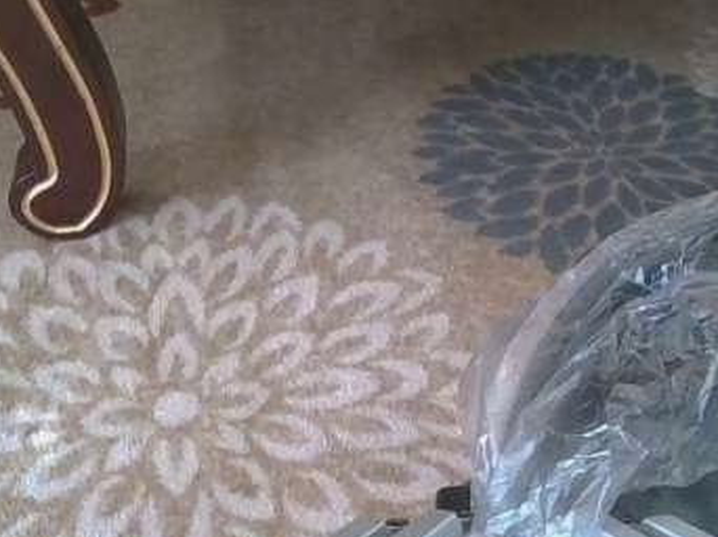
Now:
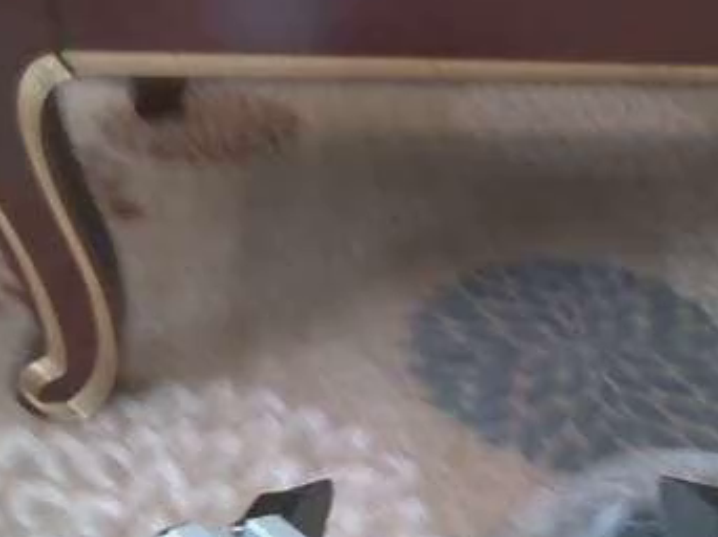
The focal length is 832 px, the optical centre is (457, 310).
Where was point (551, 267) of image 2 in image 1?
[565, 64]
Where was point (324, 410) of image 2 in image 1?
[340, 223]
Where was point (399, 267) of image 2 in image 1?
[405, 66]
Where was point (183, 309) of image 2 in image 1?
[179, 117]
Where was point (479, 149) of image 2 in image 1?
out of view
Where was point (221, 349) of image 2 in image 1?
[225, 160]
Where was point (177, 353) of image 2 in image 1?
[179, 166]
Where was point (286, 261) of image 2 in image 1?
[283, 61]
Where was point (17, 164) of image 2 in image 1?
out of view
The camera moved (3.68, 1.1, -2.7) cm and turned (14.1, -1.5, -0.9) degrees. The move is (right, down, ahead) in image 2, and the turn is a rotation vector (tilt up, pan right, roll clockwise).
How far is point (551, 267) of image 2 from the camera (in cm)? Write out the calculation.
In image 1: (565, 64)
Lens distortion: small
Without the rotation = (565, 64) rotated by (-14.1, 1.5, 0.9) degrees = (585, 277)
Shift in x = 585 − 551 = 34 px
Pixels from centre = 585 − 457 = 128 px
Depth = (focal length × move right − pixels from centre × move ahead) ÷ shift = (832 × 3.68 − 128 × (-2.7)) ÷ 34 = (3061.76 − (-345.6)) ÷ 34 = 3407.36 ÷ 34 = 100.2 cm
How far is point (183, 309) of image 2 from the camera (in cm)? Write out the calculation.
In image 1: (179, 117)
Lens distortion: small
Without the rotation = (179, 117) rotated by (-14.1, 1.5, 0.9) degrees = (211, 322)
Shift in x = 211 − 183 = 28 px
Pixels from centre = 211 − 457 = -246 px
Depth = (focal length × move right − pixels from centre × move ahead) ÷ shift = (832 × 3.68 − (-246) × (-2.7)) ÷ 28 = (3061.76 − 664.2) ÷ 28 = 2397.56 ÷ 28 = 85.6 cm
